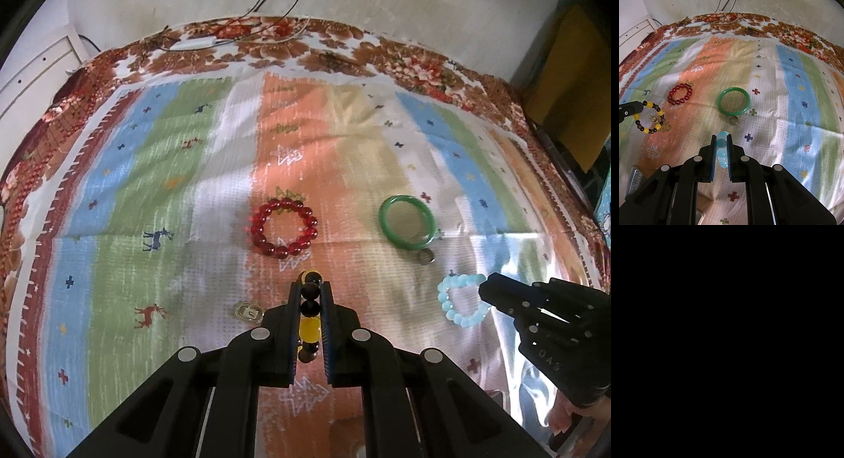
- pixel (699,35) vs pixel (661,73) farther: Pixel (699,35).
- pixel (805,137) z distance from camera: 19.7 cm.
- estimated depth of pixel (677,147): 19.1 cm.
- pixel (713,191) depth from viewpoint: 15.0 cm.
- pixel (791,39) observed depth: 45.5 cm.
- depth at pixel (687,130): 21.1 cm.
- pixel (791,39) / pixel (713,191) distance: 77.6 cm.
